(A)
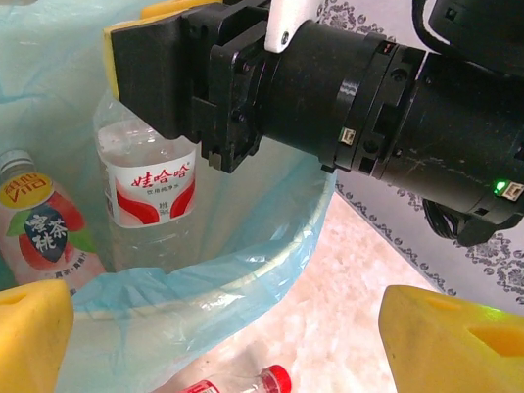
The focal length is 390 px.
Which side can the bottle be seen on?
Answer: Left.
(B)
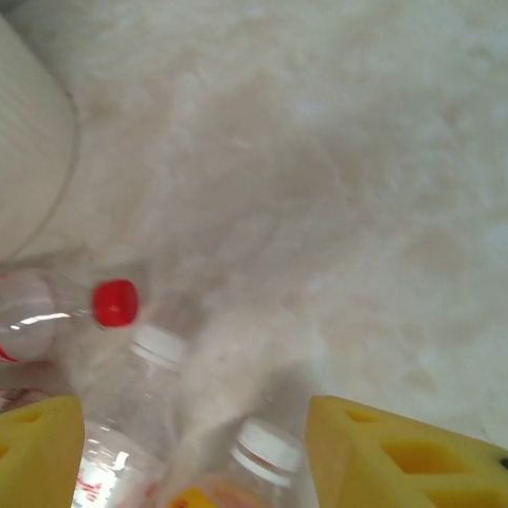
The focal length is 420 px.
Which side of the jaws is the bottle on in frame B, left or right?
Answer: Left.
